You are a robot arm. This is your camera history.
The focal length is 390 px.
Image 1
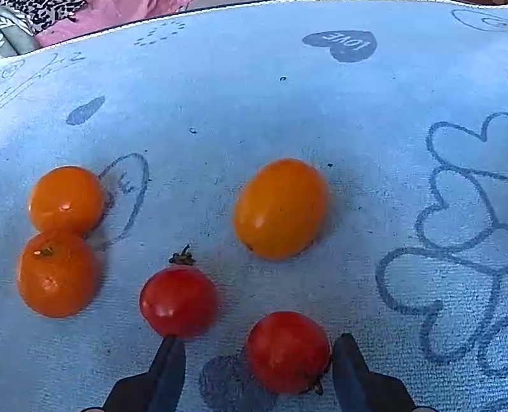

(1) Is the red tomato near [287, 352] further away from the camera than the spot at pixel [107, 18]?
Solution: no
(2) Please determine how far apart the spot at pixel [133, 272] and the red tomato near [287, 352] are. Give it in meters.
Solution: 0.087 meters
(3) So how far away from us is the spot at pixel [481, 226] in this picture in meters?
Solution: 0.154 meters
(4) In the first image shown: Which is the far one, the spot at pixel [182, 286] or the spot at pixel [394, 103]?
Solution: the spot at pixel [394, 103]
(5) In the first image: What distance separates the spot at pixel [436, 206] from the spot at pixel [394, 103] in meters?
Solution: 0.088 meters
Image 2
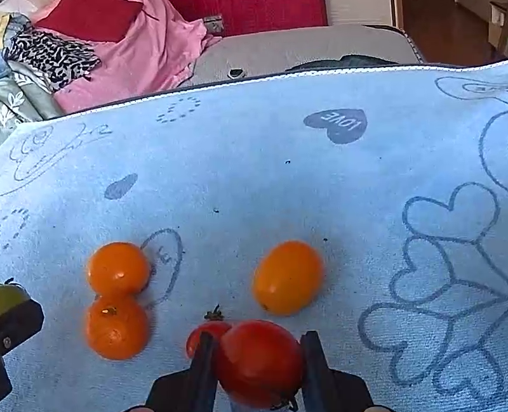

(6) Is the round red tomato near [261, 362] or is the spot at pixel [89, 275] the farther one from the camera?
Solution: the spot at pixel [89, 275]
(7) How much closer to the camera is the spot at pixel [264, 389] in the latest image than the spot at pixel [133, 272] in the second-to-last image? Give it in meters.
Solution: 0.069 meters
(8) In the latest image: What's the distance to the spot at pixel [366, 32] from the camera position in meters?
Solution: 1.861 meters
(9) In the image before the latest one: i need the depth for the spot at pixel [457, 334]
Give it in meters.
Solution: 0.122 meters
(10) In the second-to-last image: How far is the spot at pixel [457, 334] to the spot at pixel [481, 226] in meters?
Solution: 0.056 meters
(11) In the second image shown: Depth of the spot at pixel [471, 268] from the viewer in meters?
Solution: 0.207 meters
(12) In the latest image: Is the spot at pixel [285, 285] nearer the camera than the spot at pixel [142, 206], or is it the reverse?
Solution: the spot at pixel [285, 285]
